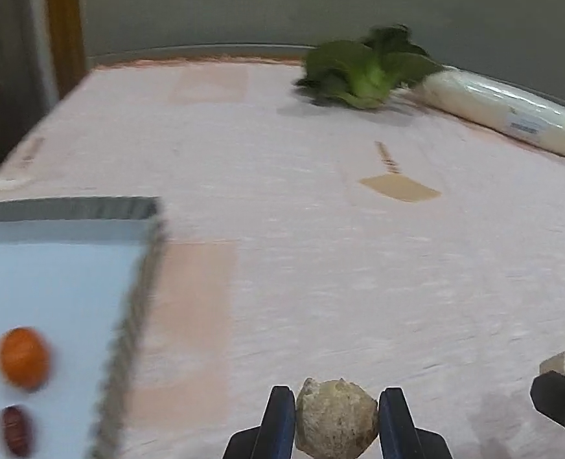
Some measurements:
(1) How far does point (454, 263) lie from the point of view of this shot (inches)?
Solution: 11.1 inches.
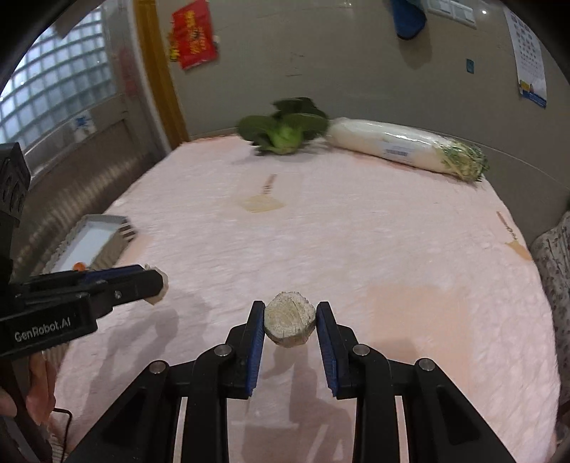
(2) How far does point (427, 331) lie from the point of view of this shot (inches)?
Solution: 5.9 inches.
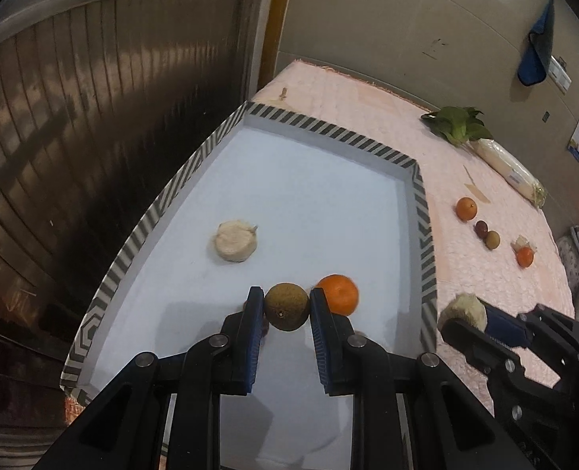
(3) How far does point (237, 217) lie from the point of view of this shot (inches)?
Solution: 8.1 inches.
